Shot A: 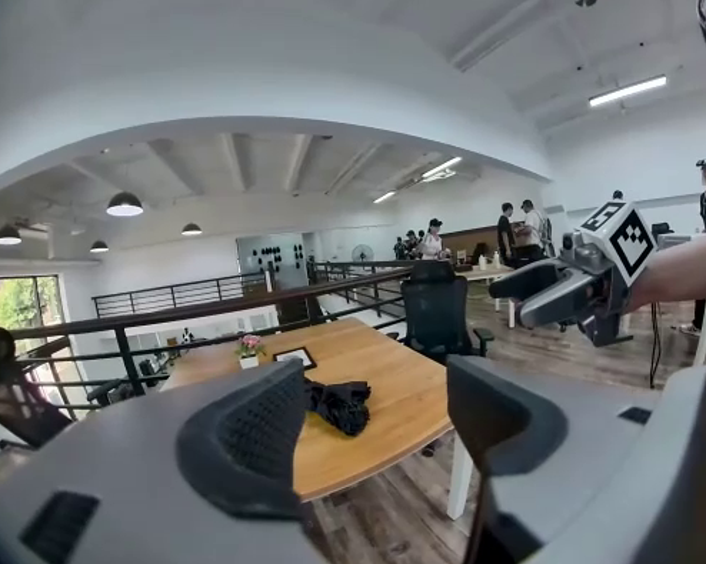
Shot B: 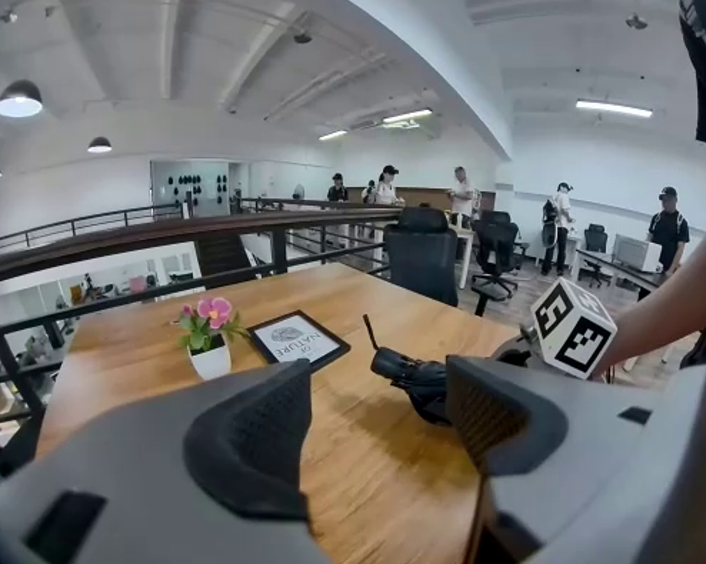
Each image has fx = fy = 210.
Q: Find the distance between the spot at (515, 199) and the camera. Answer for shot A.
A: 3.7 meters.
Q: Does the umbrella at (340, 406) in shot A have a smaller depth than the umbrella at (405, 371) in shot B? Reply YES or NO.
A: NO.
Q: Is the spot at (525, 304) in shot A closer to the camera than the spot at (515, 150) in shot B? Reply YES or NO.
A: YES.
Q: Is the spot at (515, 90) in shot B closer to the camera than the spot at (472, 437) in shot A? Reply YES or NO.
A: NO.
